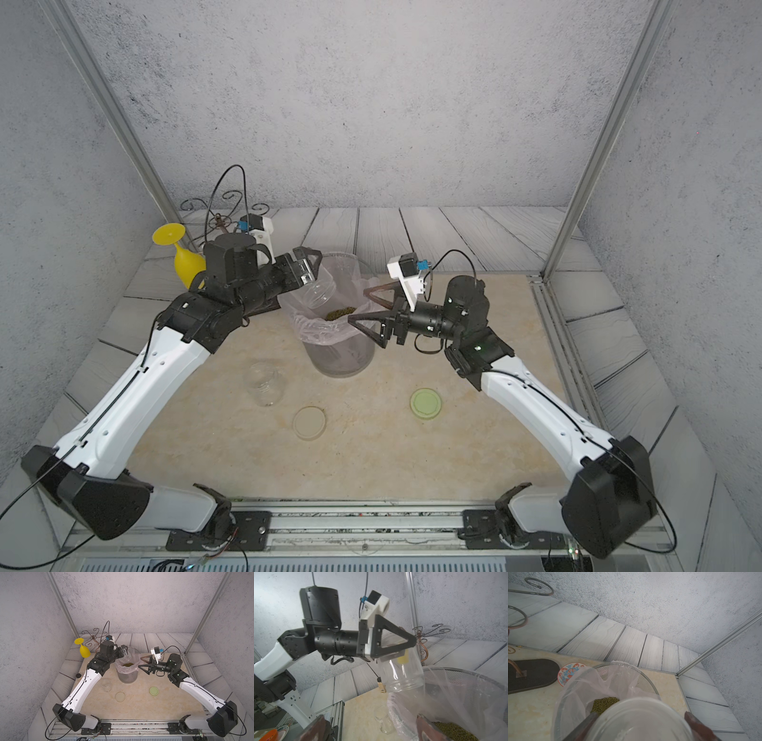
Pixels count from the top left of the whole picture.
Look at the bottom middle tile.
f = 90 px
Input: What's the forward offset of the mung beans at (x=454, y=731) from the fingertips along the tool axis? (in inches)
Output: Around 5.0 in.
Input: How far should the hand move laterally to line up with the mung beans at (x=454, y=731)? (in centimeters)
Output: 27.8 cm to the right.
